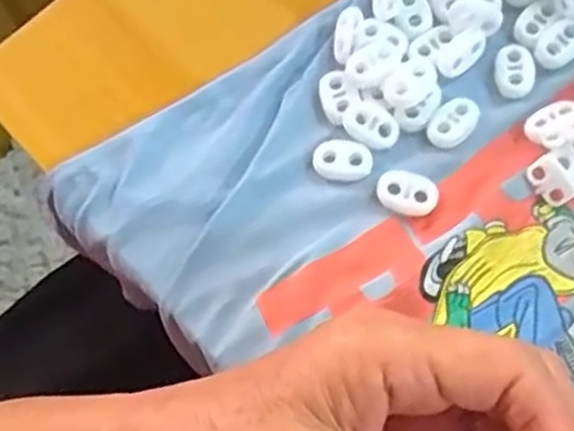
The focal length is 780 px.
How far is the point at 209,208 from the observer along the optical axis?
0.299m

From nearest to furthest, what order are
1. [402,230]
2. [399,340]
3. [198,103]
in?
[399,340] < [402,230] < [198,103]

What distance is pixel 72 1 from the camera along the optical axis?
0.351 metres

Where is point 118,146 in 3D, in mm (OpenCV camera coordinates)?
(-66, -27, 312)

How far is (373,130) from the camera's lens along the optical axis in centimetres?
29.7

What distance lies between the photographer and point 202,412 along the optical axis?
22.3 centimetres

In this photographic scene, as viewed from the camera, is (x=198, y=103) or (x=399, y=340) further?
(x=198, y=103)

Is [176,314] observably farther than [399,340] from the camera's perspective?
Yes

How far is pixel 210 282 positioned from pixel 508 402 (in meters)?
0.128

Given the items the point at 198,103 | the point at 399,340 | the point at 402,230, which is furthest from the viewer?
the point at 198,103

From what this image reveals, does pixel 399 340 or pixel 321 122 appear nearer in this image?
pixel 399 340

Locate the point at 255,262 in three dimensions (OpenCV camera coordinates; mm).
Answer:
(-12, 18, 292)

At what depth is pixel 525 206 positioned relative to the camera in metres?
0.284

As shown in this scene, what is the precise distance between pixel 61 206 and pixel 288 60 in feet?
0.352

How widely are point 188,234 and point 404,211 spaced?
8.2 cm

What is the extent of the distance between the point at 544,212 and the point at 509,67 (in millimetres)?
60

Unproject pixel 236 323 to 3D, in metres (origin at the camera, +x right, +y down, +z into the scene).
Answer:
(-0.018, 0.040, 0.285)

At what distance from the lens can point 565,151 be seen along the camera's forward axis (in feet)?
0.934

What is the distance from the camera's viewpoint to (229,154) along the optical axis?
1.004ft

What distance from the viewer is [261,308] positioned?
28.6 centimetres

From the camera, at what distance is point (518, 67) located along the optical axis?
0.983 ft

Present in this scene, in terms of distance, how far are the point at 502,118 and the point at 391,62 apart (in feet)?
0.158

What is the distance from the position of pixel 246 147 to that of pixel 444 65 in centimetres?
8.4
